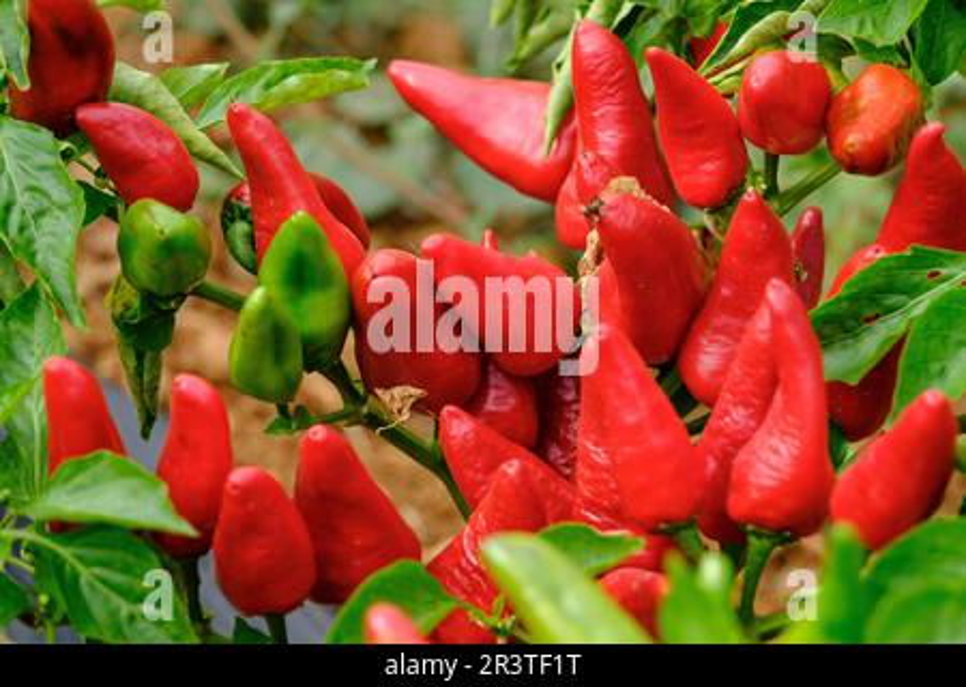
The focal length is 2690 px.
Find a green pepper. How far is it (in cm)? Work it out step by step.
Pixel: (310, 288)
Endpoints: (288, 220), (331, 361)
Apparent size = √((331 - 288)² + (361 - 220)²) = 147 px
True size ≈ 4.6 cm
Distance = focal length · true size / apparent size = 2690 · 4.6 / 147 = 84.2 cm
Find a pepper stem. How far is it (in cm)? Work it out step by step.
Pixel: (756, 569)
Endpoints: (745, 625), (763, 531)
Apparent size = √((763 - 745)² + (625 - 531)²) = 96 px
True size ≈ 2.8 cm
Distance = focal length · true size / apparent size = 2690 · 2.8 / 96 = 78.5 cm
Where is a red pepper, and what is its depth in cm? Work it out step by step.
Pixel: (786, 432)
Endpoints: (780, 531), (793, 290)
Apparent size = √((793 - 780)² + (531 - 290)²) = 241 px
True size ≈ 6.9 cm
Distance = focal length · true size / apparent size = 2690 · 6.9 / 241 = 77.0 cm
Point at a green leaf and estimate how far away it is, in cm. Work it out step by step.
Pixel: (286, 84)
Endpoints: (205, 104), (374, 65)
Apparent size = √((374 - 205)² + (104 - 65)²) = 173 px
True size ≈ 6.0 cm
Distance = focal length · true size / apparent size = 2690 · 6.0 / 173 = 93.3 cm
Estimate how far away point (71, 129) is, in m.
0.885
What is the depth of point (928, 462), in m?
0.728
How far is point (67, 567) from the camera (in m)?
0.763
